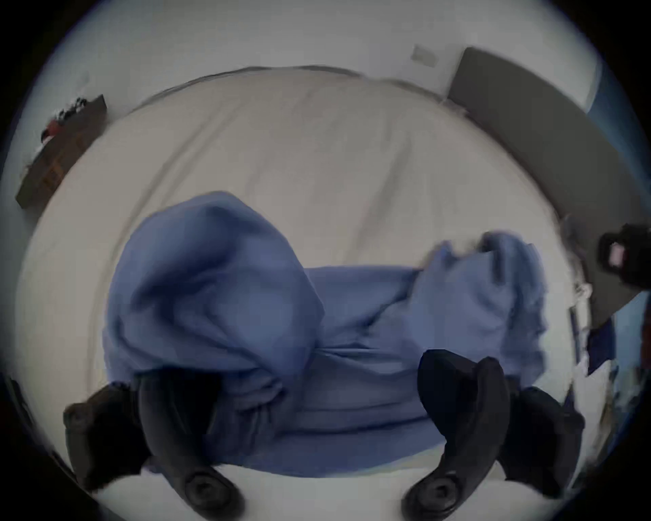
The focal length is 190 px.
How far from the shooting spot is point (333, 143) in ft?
0.730

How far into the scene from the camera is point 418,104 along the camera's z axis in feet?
1.568

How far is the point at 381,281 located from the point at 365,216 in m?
0.066

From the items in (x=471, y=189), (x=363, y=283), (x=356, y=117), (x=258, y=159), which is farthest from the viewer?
(x=356, y=117)

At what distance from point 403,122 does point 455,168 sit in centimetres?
15.7

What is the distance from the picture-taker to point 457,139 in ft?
1.183

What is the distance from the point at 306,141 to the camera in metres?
0.217

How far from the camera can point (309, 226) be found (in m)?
0.154

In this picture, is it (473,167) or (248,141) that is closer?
(248,141)

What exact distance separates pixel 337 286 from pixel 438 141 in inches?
15.66

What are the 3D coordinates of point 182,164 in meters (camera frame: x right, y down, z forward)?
(-0.177, -0.119, 0.175)

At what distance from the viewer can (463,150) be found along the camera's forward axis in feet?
1.080

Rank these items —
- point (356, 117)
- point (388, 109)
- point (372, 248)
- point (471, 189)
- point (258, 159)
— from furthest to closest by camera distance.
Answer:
point (388, 109)
point (356, 117)
point (471, 189)
point (258, 159)
point (372, 248)

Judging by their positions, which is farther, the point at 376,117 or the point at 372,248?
the point at 376,117

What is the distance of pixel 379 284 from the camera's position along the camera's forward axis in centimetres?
12.9

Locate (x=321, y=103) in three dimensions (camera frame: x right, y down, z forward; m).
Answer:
(-0.009, -0.318, 0.305)

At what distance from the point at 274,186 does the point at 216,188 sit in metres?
0.059

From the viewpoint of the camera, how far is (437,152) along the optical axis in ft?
0.907

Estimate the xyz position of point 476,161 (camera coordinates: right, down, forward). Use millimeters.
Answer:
(350, -230, 317)

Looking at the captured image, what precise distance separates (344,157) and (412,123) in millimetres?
285

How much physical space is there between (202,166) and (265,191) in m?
0.099

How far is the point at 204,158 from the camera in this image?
0.183m
